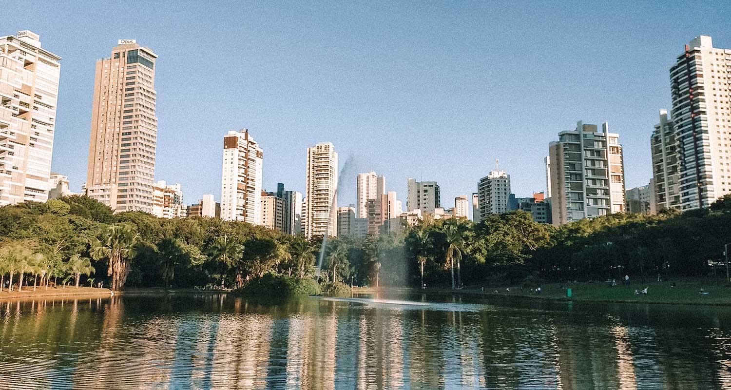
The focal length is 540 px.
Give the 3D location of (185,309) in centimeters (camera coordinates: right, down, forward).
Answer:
(-1769, 1127, 5259)

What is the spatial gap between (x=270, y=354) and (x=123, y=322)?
18.7 metres

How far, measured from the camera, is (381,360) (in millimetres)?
22719

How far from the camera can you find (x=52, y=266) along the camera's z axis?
257 ft

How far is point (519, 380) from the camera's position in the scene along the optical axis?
18766 millimetres

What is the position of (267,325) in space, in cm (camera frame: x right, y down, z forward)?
(-680, 910, 3725)

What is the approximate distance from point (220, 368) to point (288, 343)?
7.84 metres

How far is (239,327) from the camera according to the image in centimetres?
3559

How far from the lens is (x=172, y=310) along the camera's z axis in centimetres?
5153

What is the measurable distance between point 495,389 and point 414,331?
17158 mm

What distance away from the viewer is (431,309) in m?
53.8

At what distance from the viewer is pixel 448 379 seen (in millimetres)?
18797

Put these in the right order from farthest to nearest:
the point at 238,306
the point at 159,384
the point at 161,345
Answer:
1. the point at 238,306
2. the point at 161,345
3. the point at 159,384

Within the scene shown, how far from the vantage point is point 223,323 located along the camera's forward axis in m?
38.6

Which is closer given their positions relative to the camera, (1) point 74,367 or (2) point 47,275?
(1) point 74,367

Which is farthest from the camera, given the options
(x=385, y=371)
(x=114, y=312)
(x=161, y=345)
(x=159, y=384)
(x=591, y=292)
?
(x=591, y=292)

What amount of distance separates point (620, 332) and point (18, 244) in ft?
247

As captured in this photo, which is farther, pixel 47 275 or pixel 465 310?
pixel 47 275

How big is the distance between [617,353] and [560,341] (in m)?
4.36

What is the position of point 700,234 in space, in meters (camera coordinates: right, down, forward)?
(49.16, 5.76, 78.69)

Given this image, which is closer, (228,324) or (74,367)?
(74,367)

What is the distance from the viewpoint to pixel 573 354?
80.1 feet

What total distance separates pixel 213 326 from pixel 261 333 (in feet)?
18.0
